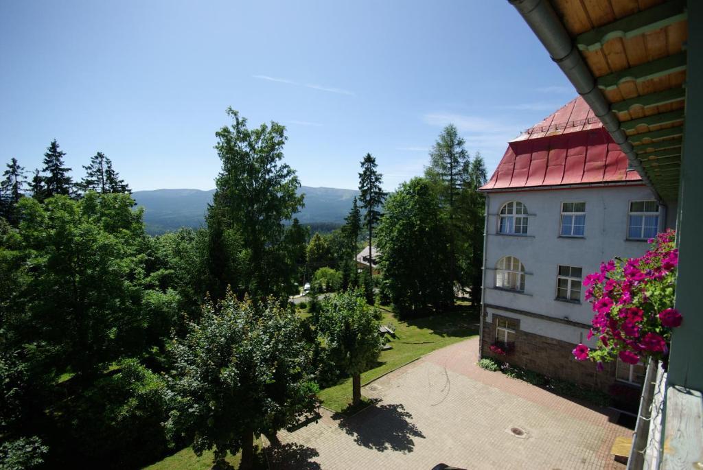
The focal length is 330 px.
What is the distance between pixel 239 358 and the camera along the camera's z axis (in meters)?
8.66

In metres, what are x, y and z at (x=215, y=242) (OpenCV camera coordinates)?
(-9.27, 0.51, 22.38)

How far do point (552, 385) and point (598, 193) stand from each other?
8.67 metres

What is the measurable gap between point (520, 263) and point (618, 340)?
13.7 metres

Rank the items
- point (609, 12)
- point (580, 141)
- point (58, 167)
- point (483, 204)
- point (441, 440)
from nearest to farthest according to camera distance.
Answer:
point (609, 12) → point (441, 440) → point (580, 141) → point (483, 204) → point (58, 167)

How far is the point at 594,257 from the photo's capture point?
538 inches

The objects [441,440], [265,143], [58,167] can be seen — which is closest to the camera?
[441,440]

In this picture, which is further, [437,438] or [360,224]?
[360,224]

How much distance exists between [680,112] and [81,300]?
19.9 metres

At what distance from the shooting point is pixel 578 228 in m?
14.3

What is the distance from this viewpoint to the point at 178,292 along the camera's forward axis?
71.2 ft

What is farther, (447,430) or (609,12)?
(447,430)

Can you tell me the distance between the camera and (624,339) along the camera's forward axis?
3.43m

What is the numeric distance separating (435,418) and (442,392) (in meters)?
2.13

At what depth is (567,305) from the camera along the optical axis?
567 inches

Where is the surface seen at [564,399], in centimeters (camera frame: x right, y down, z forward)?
(913, 706, 1410)

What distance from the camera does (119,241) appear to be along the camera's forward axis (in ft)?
55.9

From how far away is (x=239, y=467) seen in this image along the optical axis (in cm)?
1009

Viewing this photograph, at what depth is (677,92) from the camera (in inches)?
131

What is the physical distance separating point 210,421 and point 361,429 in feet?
21.5

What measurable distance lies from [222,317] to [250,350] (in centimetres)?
194

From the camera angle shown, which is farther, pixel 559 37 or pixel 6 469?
pixel 6 469

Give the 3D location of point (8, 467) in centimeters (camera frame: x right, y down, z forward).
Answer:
(-871, 591, 836)
